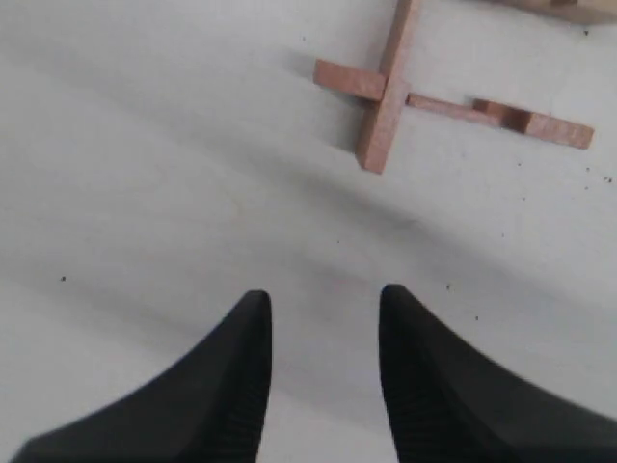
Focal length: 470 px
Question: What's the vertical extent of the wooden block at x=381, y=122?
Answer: 1.9 cm

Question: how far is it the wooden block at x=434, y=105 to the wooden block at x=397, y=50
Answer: 2.0 cm

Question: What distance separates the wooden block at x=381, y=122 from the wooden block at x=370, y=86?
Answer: 1.0 cm

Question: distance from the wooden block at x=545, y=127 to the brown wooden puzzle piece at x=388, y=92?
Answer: 4.3 cm

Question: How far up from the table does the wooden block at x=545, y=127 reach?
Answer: 2.3 cm

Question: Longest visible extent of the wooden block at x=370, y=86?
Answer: 1.9 cm

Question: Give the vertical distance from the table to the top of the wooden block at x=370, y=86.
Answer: 1.9 cm

